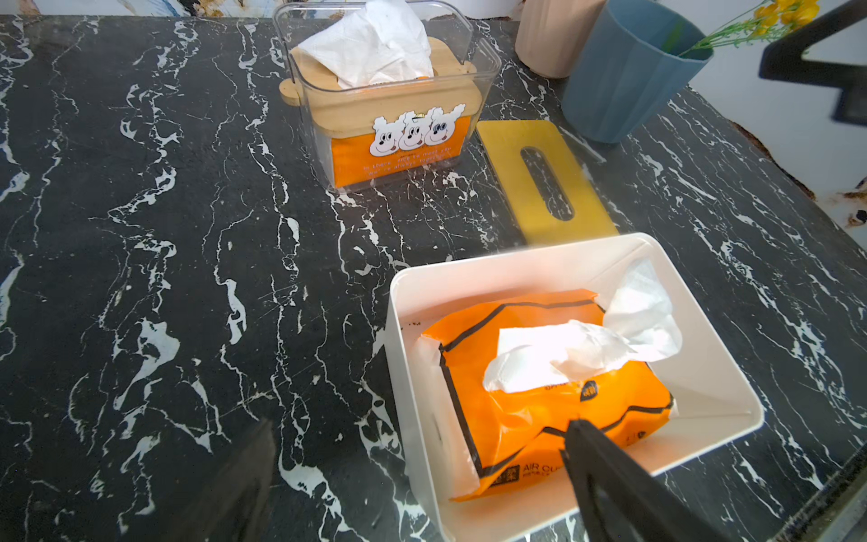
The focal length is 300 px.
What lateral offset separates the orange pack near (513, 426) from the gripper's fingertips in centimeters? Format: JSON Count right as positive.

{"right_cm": 4}

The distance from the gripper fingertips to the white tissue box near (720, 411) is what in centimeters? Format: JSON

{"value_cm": 22}

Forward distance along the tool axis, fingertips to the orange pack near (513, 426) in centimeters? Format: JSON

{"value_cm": 3}

